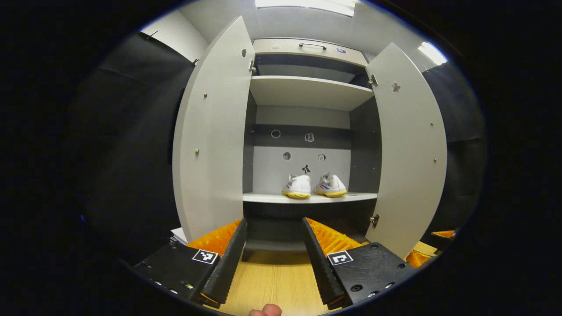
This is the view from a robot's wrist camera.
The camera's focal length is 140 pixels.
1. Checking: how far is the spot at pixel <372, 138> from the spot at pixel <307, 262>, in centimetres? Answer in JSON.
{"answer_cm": 57.3}
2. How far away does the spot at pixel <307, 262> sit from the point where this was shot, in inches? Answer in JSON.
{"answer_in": 15.0}
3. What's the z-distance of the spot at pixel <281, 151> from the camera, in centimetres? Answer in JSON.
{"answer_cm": 63.4}
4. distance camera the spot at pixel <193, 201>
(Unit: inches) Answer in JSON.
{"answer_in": 5.8}
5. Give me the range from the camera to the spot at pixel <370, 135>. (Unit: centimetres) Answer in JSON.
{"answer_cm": 44.2}
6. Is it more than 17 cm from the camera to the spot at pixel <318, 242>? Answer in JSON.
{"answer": false}
